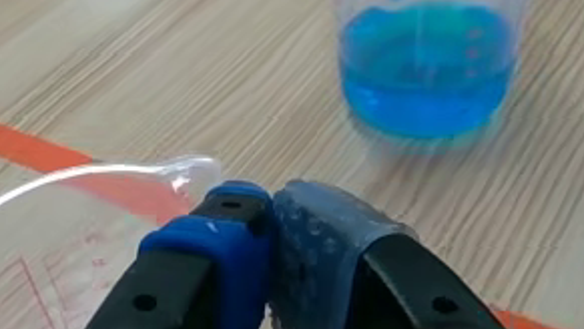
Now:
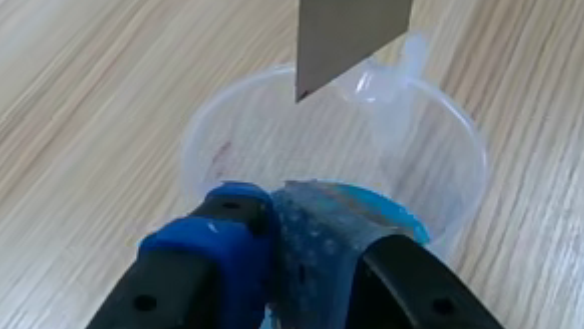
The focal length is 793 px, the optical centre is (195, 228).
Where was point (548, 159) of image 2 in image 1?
out of view
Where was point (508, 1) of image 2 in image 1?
out of view
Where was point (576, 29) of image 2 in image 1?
out of view
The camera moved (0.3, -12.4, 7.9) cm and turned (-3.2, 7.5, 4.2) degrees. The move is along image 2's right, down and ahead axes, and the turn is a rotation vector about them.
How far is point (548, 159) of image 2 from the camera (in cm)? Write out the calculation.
In image 1: out of view, so can't triangulate
Depth: about 35.5 cm
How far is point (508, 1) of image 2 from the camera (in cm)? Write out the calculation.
In image 1: out of view, so can't triangulate
Depth: about 43.9 cm
